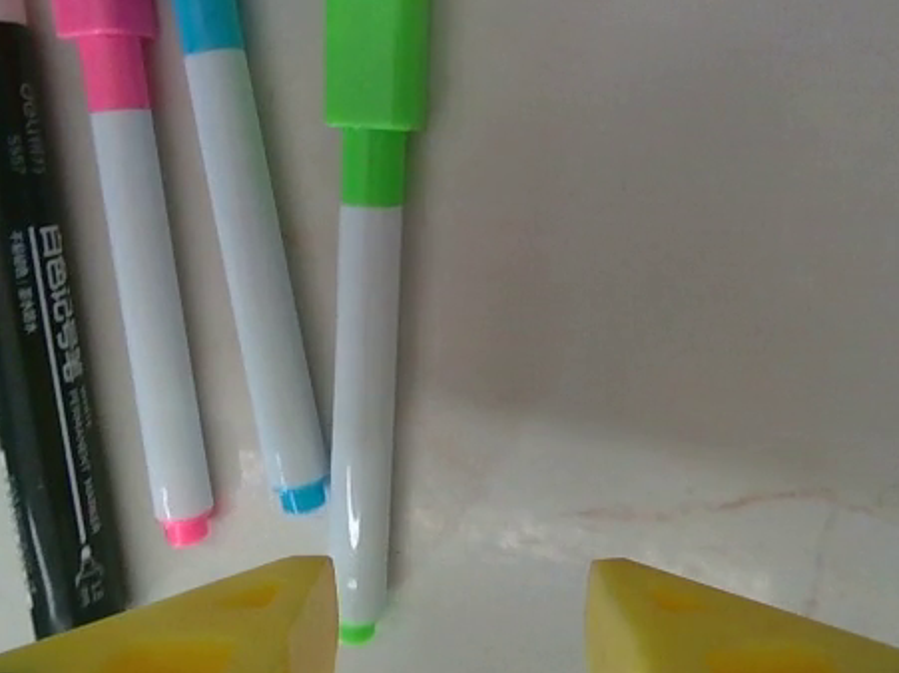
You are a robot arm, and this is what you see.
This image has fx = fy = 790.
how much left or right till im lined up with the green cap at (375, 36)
Left 1.2 cm
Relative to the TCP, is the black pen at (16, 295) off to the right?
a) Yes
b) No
b
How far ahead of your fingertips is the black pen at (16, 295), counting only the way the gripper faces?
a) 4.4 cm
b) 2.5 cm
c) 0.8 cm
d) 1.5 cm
a
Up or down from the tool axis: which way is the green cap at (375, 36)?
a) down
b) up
b
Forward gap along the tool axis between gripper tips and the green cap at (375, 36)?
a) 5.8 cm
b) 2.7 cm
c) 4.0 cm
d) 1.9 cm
c
